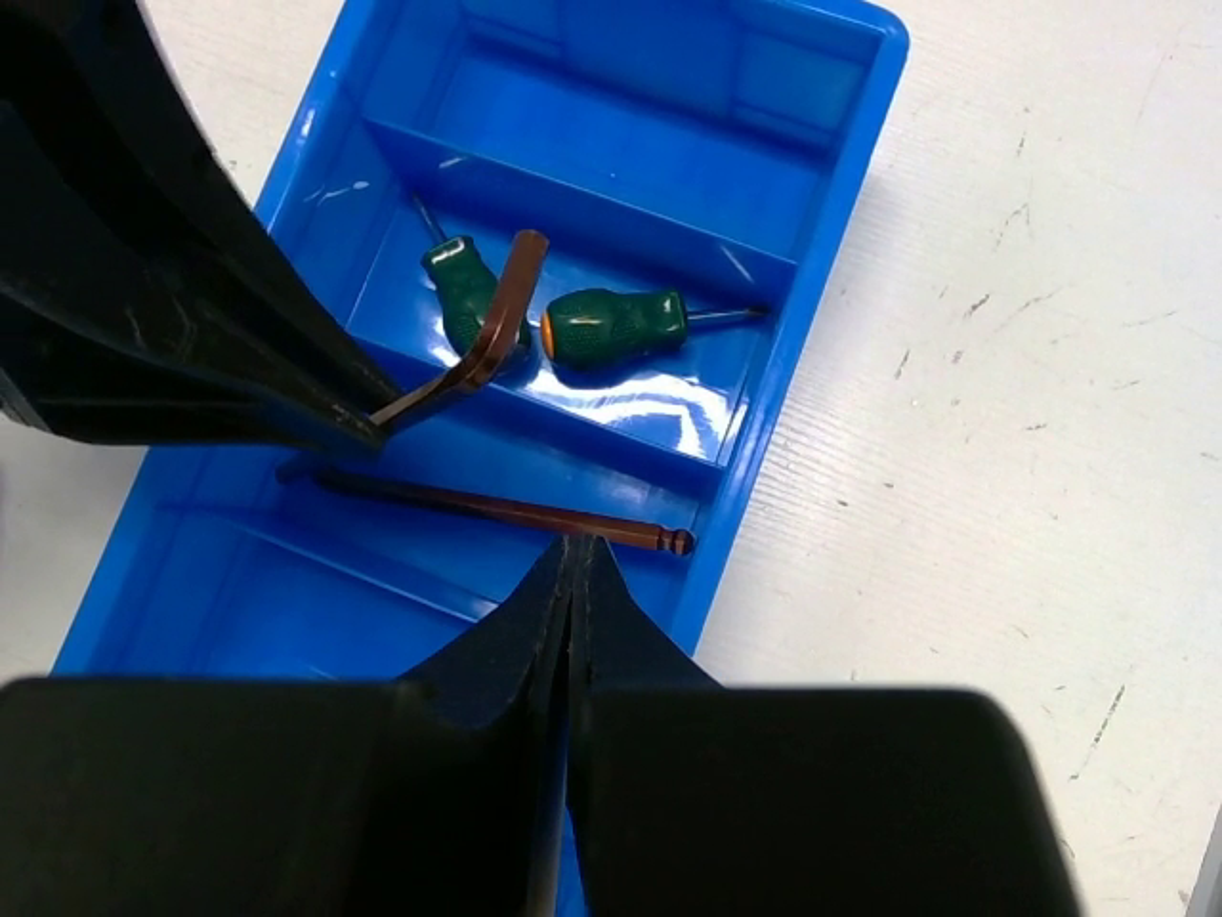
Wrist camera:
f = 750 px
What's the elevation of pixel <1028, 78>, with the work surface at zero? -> ~0.0 centimeters
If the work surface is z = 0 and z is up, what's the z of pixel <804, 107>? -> ~3.2 centimeters
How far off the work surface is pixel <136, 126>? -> ~20.2 centimeters
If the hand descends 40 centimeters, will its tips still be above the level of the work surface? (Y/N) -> N
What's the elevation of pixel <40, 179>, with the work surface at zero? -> ~21.7 centimeters
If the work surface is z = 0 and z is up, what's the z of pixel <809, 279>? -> ~8.3 centimeters
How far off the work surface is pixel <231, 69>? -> ~0.0 centimeters
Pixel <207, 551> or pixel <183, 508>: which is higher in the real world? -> pixel <183, 508>
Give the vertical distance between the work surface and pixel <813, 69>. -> ~5.5 centimeters
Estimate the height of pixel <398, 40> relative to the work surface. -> ~6.0 centimeters
